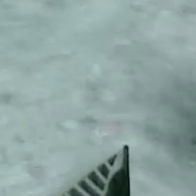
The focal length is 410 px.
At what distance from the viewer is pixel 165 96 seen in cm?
16.2

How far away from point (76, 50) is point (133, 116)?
0.034 m

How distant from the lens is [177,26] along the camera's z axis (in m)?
0.161

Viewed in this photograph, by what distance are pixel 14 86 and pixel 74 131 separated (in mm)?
29

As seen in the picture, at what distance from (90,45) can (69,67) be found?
0.012 metres

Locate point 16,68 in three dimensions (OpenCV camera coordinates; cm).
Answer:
(-3.1, -1.1, 16.9)

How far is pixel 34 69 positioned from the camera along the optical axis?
0.168m

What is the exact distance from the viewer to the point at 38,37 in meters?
0.167

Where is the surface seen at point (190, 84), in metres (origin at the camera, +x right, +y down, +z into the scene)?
(0.036, -0.005, 0.161)

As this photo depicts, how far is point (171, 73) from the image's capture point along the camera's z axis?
0.162 m

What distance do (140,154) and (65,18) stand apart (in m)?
0.061

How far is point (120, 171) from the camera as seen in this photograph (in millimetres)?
112

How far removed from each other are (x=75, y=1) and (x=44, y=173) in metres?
0.068

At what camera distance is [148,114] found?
163 millimetres

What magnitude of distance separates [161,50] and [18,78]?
56 mm

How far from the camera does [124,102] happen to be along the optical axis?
0.539 ft

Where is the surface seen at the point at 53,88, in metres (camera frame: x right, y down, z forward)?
(-0.017, -0.004, 0.167)

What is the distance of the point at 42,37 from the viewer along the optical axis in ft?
0.548
